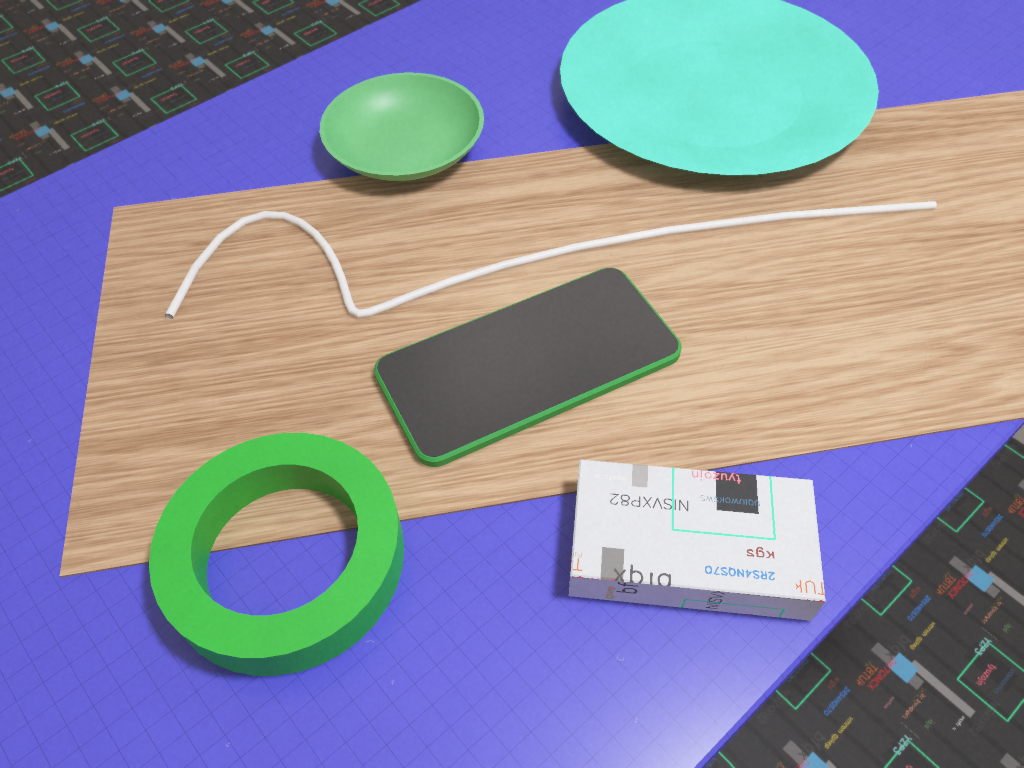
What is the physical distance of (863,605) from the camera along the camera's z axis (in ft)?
4.08

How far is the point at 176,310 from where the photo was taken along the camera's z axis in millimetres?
504

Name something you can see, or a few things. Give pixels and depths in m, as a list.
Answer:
- phone [523,364]: 0.469 m

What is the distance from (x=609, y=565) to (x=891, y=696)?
0.98m

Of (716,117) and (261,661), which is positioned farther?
(716,117)

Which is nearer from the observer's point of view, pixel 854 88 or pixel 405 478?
pixel 405 478

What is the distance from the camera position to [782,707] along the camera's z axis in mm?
1161

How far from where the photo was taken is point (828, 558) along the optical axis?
40.9 cm

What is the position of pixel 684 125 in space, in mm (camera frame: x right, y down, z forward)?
(120, -180, 596)

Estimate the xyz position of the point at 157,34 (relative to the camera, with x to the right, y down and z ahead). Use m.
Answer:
(-0.893, -0.880, 2.157)

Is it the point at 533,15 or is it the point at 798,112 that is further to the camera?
the point at 533,15

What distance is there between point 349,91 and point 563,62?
0.15 m

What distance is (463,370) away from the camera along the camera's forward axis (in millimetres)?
467

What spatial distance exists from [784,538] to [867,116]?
331 mm

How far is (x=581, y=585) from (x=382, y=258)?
9.77 inches

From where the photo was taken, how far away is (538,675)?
0.38 metres

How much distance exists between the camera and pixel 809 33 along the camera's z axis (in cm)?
64.0

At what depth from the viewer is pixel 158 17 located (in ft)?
7.23
